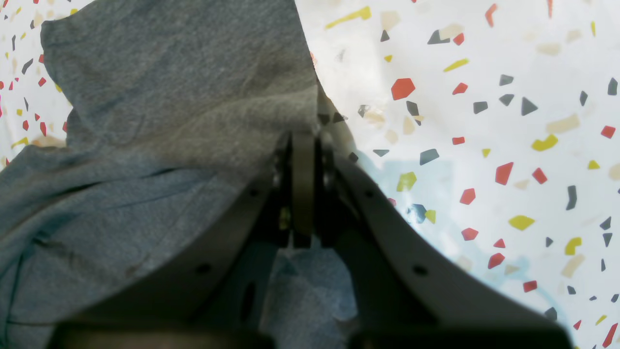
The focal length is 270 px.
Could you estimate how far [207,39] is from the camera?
0.17 metres

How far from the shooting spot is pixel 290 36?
0.16 m

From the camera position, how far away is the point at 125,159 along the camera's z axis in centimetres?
17.6

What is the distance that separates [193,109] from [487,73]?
0.18 metres

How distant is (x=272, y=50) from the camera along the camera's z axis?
0.536 ft

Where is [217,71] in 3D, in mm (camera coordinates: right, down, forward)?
(-59, -66, 170)

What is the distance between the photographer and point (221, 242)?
0.07m

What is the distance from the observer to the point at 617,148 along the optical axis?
0.15 metres

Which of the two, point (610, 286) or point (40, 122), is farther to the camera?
point (40, 122)

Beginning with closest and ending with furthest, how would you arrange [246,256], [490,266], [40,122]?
1. [246,256]
2. [490,266]
3. [40,122]

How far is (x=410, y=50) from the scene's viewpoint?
16.0cm

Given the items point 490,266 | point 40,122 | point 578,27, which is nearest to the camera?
point 578,27

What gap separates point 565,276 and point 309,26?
0.23 metres

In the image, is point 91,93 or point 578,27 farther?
point 91,93

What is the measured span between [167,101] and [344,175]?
0.14 m

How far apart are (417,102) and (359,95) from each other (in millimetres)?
36

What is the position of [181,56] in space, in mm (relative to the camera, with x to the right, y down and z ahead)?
(-83, -77, 171)

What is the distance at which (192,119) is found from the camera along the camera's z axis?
175 millimetres

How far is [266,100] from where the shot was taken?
0.16m

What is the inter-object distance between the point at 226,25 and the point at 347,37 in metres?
0.07

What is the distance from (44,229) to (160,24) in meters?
0.18

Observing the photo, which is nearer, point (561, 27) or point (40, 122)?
point (561, 27)

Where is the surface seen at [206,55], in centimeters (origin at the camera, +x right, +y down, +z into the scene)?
(-6.6, -7.6, 16.9)
